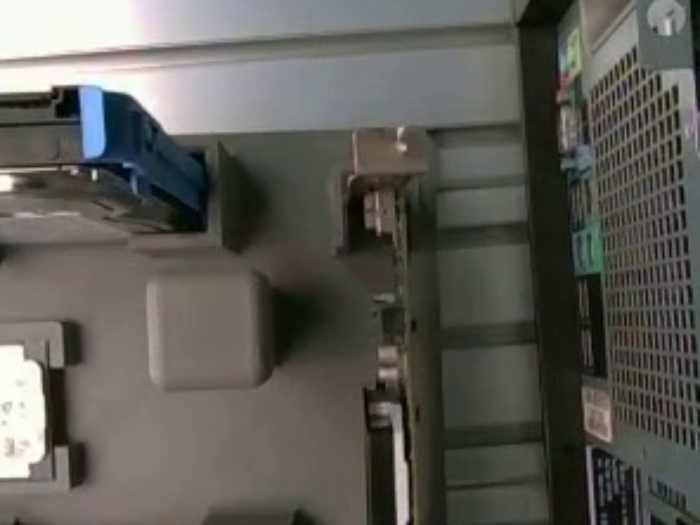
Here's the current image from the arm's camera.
Q: I want to know how far the surface at [183, 523] is from the camera.
A: 361 millimeters
Q: The tray at pixel [294, 516] vs the gpu at pixel [396, 386]: is the first one nearer the camera? Write 1 for yes and 0 for no.
A: 0
Q: what's the real distance the surface at [485, 310] to the tray at pixel [294, 516]
A: 110 millimeters
Q: From the camera's point of view, is the surface at [438, 367] more than 200 millimeters away? Write 1 for yes and 0 for no.
A: 1
Q: How far does the camera sit from the surface at [485, 310]?
A: 368 millimeters
Q: The surface at [263, 159] vs the surface at [197, 176]: is the first one farther from the camera? Write 1 for yes and 0 for no.
A: 1
